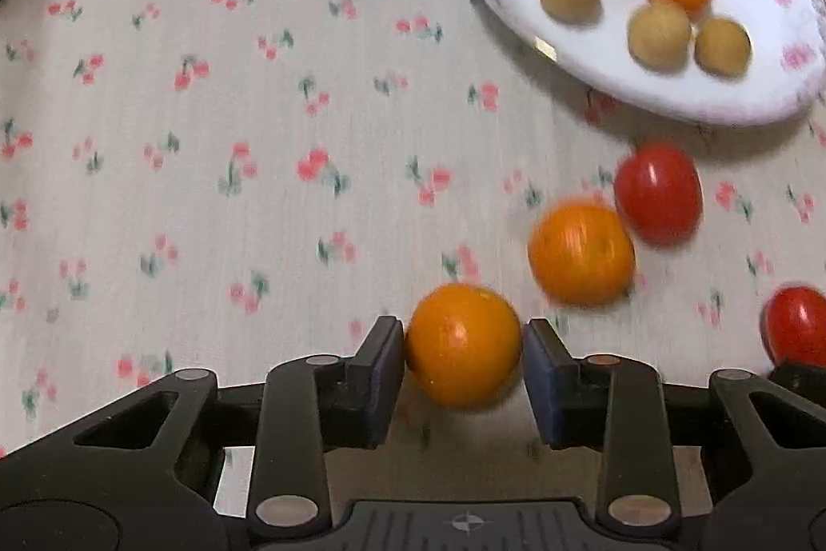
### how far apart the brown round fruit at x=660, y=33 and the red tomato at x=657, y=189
It comes to 0.072 metres.

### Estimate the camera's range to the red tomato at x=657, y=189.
The red tomato at x=657, y=189 sits about 0.196 metres away.

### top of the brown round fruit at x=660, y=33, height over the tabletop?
Its top is 0.030 metres up.

